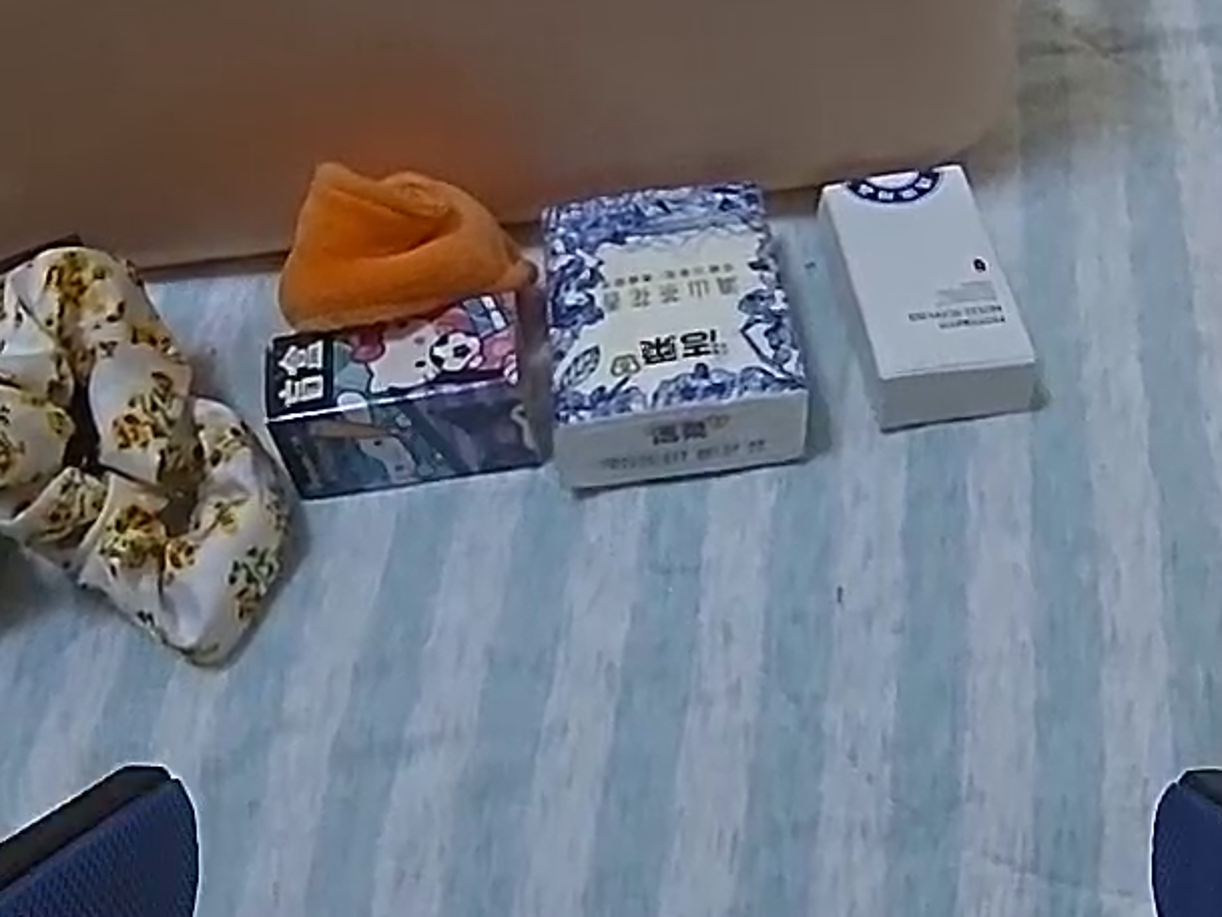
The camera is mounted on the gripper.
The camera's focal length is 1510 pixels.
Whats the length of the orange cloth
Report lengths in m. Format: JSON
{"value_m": 0.046}
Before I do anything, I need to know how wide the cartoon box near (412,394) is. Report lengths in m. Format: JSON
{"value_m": 0.030}
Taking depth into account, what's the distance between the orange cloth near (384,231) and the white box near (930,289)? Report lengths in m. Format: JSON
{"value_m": 0.106}
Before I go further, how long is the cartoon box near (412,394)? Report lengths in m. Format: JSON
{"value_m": 0.051}
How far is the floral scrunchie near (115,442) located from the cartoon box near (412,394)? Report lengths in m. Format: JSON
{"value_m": 0.057}
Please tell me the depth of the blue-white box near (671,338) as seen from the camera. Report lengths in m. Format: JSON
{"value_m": 0.281}
